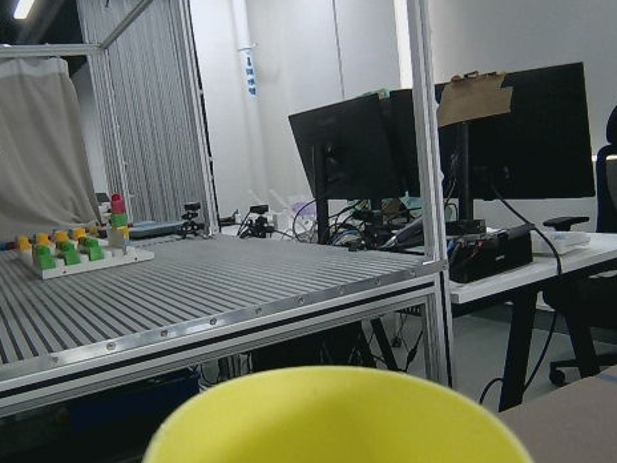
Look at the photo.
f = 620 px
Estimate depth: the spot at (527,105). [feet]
From the lens, the spot at (527,105) is about 5.0 ft away.
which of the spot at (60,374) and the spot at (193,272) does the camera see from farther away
From the camera's viewpoint, the farther of the spot at (60,374) and the spot at (193,272) is the spot at (193,272).
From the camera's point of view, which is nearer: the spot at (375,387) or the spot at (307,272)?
Between the spot at (307,272) and the spot at (375,387), the nearer to the camera turns out to be the spot at (375,387).
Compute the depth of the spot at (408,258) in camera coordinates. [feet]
Seen from the camera, the spot at (408,258) lies at a depth of 4.1 ft.
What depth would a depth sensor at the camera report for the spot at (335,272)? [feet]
Along the camera's viewing axis, the spot at (335,272) is 3.9 ft out.
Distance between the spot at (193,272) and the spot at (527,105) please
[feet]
As the crow flies, the spot at (193,272) to the spot at (527,105) is 2.9 ft.
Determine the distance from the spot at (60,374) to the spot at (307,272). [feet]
A string stretched from the spot at (60,374) to the spot at (307,272) would measure 1.8 ft.
